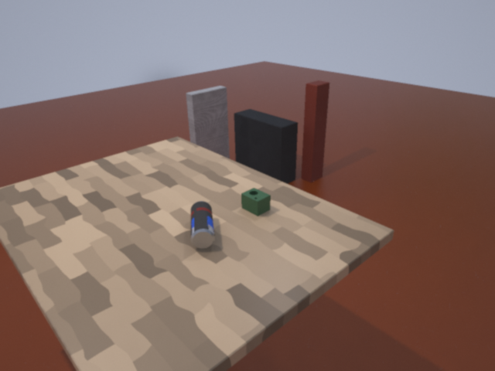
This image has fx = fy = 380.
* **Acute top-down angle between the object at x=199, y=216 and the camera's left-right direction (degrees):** 82°
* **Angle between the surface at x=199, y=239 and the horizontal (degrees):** 90°
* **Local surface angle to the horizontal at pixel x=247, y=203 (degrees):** 90°
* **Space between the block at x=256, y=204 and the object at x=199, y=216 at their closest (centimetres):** 9 cm
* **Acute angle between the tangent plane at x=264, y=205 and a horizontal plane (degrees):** 90°
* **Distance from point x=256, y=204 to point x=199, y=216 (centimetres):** 16 cm
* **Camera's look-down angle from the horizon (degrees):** 27°
